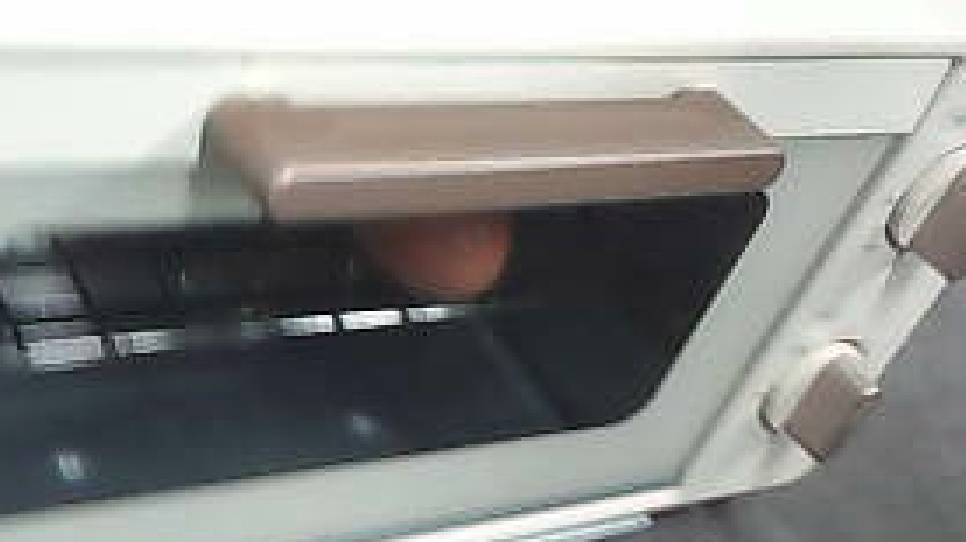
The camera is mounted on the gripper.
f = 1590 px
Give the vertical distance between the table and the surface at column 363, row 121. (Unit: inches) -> Its height is 7.6 inches.
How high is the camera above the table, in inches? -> The camera is at 13.8 inches.
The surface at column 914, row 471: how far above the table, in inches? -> It's 0.0 inches up.
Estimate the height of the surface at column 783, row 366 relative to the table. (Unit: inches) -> Its height is 3.5 inches.
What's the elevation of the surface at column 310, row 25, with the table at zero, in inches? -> Its height is 8.1 inches.
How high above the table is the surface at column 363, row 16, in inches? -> Its height is 8.1 inches.
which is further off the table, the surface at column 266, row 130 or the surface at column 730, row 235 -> The surface at column 266, row 130 is higher.
